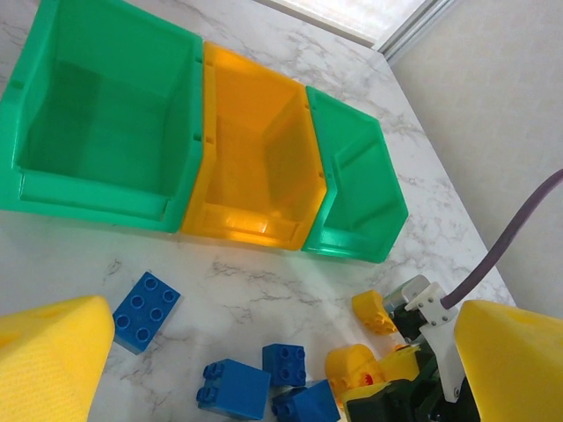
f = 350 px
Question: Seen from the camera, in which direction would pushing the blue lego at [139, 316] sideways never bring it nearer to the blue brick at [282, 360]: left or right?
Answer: left

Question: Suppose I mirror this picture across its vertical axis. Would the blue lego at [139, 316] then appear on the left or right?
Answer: right

